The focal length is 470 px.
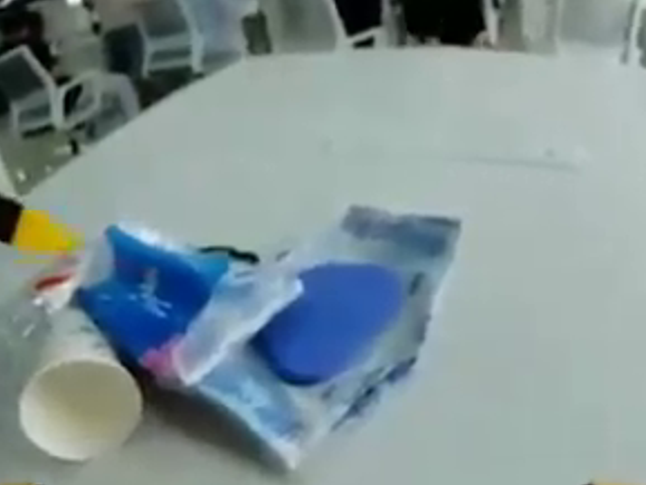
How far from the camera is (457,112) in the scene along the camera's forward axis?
0.611 metres

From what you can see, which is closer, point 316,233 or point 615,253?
point 615,253

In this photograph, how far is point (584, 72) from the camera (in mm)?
769

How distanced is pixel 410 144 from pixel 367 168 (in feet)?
0.255

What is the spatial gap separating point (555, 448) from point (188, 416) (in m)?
0.204

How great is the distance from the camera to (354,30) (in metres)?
2.340

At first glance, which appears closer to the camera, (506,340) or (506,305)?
(506,340)

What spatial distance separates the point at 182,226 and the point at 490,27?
8.756 feet

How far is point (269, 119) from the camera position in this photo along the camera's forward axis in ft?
2.229

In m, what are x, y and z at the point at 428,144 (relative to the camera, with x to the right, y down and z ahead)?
(0.121, -0.114, 0.529)

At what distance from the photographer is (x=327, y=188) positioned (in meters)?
0.467

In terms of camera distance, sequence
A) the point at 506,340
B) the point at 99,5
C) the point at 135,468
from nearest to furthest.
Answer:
the point at 135,468 < the point at 506,340 < the point at 99,5

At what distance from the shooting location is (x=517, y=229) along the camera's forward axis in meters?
0.367

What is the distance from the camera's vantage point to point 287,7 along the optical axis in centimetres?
228.4

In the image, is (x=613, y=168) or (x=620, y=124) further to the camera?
(x=620, y=124)

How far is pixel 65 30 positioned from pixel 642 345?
14.830 ft

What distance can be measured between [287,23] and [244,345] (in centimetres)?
242.4

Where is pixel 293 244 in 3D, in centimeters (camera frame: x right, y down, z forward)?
(-2.4, 0.2, 39.2)

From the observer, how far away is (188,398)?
0.870ft

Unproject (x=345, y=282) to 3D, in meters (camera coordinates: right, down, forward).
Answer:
(0.015, 0.027, 0.319)

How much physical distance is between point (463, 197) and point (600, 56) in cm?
191.8

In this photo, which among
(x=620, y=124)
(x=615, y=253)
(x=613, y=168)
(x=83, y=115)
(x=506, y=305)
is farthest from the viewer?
(x=83, y=115)

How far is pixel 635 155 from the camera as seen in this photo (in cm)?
46.4
